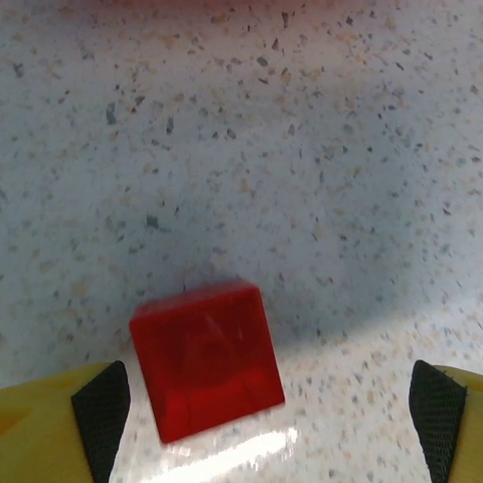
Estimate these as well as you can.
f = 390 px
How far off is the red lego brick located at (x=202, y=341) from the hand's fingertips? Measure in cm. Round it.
2 cm

